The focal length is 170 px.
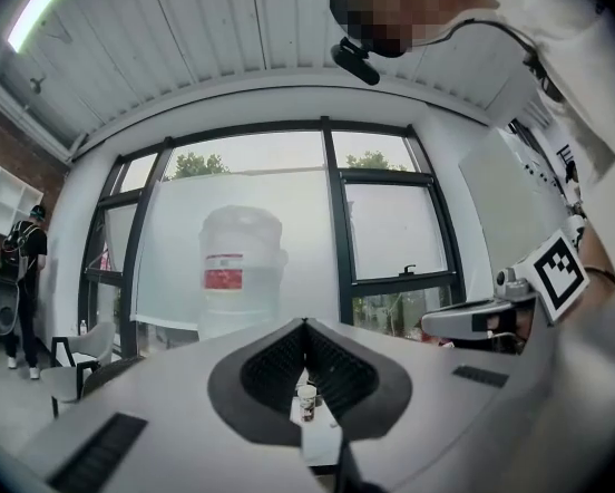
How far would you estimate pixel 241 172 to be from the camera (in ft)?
4.150

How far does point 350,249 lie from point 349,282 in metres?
0.210

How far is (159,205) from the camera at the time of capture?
3.932 feet

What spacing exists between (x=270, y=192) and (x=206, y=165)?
723mm

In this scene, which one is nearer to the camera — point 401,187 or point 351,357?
point 351,357

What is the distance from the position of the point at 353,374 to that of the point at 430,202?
1565 mm

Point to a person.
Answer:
[25, 281]

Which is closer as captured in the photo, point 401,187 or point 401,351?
point 401,351

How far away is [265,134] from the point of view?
54.53 inches

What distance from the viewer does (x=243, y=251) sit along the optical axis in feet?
1.490

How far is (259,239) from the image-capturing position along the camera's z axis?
1.574 feet

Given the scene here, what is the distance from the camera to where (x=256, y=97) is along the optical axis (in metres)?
1.136

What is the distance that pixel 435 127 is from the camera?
1.090 meters

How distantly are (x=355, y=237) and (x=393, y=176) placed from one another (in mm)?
609

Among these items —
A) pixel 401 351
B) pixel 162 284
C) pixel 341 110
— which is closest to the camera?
pixel 401 351

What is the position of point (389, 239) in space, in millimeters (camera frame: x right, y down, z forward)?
(570, -47, 1110)

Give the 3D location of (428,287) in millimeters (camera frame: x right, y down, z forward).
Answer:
(842, 290, 1027)

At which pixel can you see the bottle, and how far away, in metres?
[241,273], 0.440 metres

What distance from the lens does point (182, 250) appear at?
110.3 centimetres
